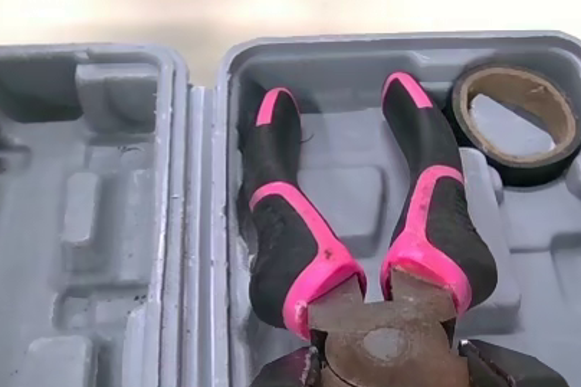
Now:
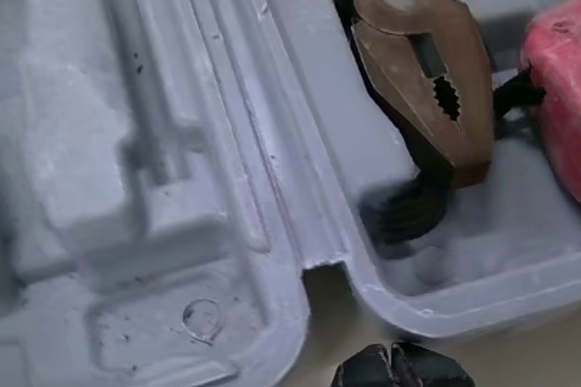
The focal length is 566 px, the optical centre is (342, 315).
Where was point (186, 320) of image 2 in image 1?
out of view
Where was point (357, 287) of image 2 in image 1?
out of view
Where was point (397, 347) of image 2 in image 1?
out of view
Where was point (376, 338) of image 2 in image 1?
out of view
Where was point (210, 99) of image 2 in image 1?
out of view
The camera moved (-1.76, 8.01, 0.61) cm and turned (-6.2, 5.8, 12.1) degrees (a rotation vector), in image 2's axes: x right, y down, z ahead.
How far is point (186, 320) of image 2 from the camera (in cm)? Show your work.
In image 1: out of view, so can't triangulate
Depth ~ 10.6 cm
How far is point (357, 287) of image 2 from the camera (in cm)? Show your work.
In image 1: out of view, so can't triangulate
Depth ~ 9.4 cm
